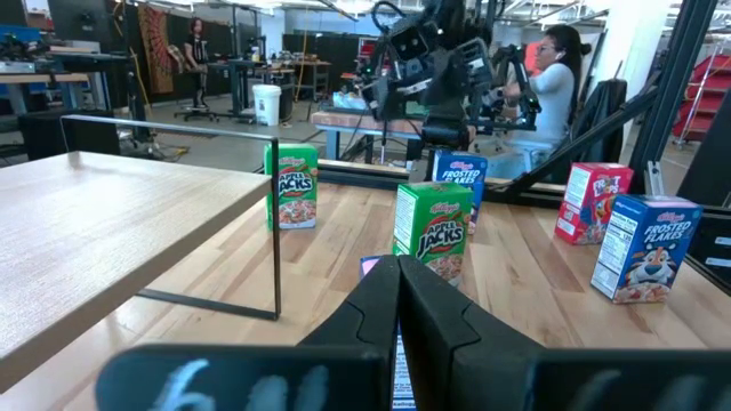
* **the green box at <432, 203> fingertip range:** 28.2 centimeters
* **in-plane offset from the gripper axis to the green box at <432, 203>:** right: 5.5 centimeters, down: 7.1 centimeters
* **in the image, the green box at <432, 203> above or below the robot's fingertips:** above
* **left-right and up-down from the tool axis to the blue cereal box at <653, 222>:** right: 29.6 centimeters, down: 9.2 centimeters
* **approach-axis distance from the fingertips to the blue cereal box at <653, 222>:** 26.9 centimeters
